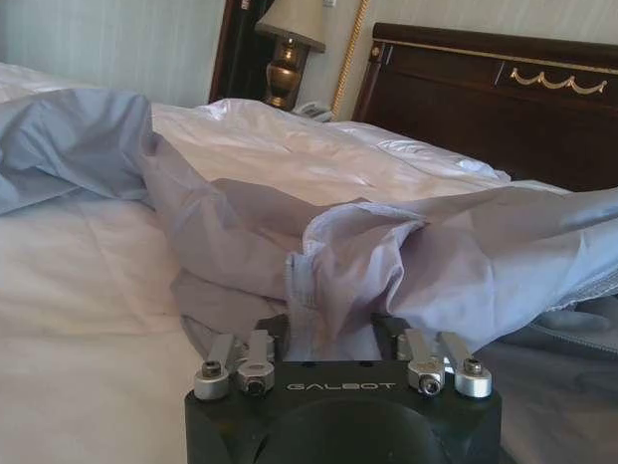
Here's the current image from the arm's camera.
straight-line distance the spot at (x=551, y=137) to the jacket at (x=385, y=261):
168 centimeters.
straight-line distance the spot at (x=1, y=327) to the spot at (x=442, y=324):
24 centimeters.
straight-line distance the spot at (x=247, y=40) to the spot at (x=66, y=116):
341 centimeters.
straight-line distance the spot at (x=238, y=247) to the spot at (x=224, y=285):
3 centimeters.
